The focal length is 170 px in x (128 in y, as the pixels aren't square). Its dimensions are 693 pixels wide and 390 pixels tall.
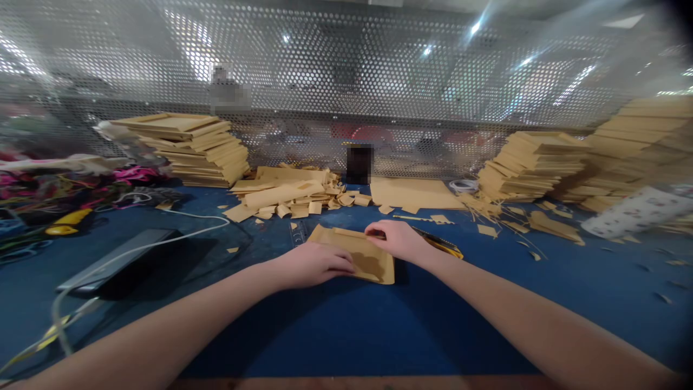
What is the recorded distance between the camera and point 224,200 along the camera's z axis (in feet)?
1.527

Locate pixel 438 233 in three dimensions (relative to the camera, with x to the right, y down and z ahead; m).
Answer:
(0.208, 0.126, 0.409)

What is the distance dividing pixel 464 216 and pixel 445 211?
5.0 centimetres

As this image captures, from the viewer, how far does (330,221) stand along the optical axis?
0.418 m

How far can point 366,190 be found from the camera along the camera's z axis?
56.1 centimetres

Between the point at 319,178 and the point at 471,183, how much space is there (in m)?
0.553

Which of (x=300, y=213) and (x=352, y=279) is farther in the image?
(x=300, y=213)

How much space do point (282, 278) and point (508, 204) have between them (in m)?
0.668

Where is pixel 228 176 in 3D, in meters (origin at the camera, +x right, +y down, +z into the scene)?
(-0.360, -0.067, 0.488)

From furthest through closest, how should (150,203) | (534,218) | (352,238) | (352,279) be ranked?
(534,218), (150,203), (352,238), (352,279)

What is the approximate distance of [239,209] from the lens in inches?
16.96

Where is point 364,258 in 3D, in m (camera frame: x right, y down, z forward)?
(0.023, 0.167, 0.330)

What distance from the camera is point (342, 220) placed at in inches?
16.52

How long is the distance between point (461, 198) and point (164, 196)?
844 mm

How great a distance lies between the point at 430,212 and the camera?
47.0 cm

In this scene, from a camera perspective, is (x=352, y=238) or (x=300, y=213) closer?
(x=352, y=238)

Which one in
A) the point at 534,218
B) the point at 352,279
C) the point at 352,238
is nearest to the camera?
the point at 352,279

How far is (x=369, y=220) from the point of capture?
42.8 cm

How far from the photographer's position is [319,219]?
1.383 ft

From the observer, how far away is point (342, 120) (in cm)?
48.0

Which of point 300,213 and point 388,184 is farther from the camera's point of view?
point 388,184

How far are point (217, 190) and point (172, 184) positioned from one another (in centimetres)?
14.5

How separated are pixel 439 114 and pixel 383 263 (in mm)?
510
